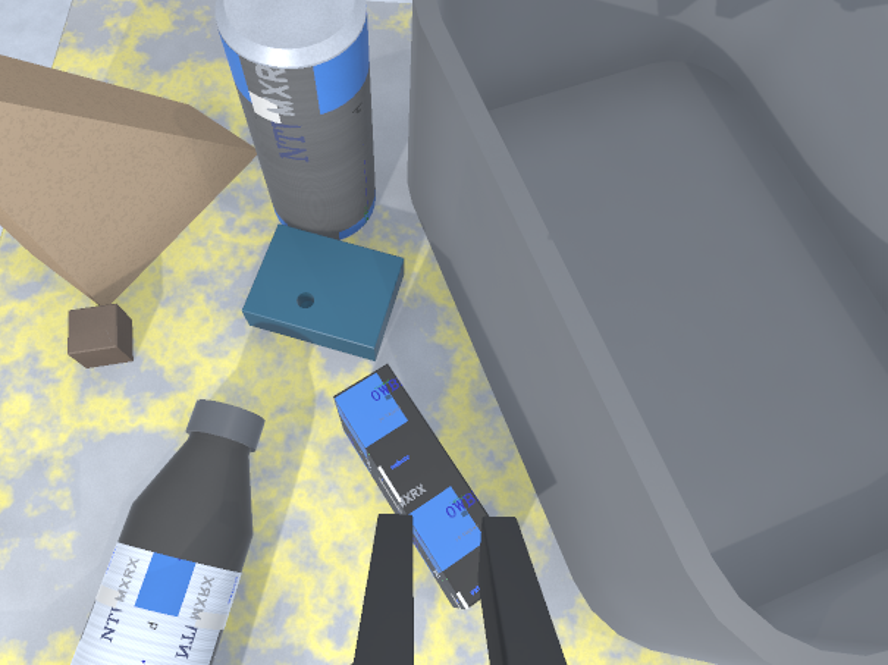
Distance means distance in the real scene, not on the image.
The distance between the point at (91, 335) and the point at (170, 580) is 4.7 inches.
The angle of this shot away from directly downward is 21 deg.
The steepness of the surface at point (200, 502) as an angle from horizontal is 27 deg.
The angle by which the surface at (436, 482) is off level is 0 deg.
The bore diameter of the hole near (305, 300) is 0.3 inches.
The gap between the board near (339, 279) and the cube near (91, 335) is 2.2 inches.
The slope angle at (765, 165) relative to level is 0 deg.
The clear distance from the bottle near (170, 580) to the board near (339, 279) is 1.8 inches.
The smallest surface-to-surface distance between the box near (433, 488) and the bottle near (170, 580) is 1.3 inches.
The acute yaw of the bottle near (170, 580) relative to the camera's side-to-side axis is 78 deg.
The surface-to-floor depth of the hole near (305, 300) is 0.4 inches.
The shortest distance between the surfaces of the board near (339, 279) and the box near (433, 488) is 0.8 inches.
